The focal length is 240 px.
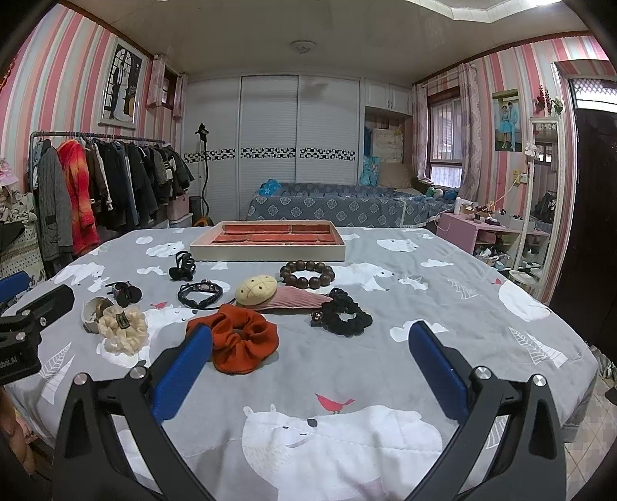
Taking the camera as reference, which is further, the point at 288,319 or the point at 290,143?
the point at 290,143

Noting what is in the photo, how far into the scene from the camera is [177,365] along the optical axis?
71 millimetres

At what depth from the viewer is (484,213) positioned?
1.725m

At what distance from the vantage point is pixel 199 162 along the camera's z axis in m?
3.405

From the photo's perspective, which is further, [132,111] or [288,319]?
[132,111]

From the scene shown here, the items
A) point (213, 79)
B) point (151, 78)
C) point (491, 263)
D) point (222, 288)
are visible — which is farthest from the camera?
point (213, 79)

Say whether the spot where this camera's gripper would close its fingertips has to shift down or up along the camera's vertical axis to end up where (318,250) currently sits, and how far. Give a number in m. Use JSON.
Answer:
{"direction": "up", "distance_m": 0.042}

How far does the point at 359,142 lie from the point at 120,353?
13.232ft

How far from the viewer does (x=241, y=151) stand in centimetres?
345.1

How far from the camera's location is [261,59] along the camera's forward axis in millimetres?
2657

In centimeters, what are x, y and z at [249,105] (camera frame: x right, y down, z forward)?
(-95.8, -237.2, 319.7)

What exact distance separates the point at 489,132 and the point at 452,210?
1.151 metres

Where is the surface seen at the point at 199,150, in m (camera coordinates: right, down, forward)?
(-1.800, -1.685, 3.341)

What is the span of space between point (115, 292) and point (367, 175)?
12.880 feet

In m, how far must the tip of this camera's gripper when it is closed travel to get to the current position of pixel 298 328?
0.157

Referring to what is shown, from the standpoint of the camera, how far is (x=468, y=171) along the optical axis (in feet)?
7.021

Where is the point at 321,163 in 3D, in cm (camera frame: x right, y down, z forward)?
(20.0, -145.2, 364.5)

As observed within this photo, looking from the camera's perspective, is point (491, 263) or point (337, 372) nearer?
point (337, 372)

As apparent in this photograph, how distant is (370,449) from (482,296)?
1.066 feet

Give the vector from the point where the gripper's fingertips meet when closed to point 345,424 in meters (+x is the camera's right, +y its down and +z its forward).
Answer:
(0.028, 0.099, 0.022)

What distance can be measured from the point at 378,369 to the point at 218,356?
0.157m

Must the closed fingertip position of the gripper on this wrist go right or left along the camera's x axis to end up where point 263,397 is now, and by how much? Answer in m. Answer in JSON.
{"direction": "left", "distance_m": 0.041}

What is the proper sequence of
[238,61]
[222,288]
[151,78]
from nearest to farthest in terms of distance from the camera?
[222,288]
[151,78]
[238,61]

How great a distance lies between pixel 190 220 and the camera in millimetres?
3162

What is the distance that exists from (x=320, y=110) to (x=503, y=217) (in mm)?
3070

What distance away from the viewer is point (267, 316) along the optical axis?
297 millimetres

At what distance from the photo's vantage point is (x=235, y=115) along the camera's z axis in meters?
3.232
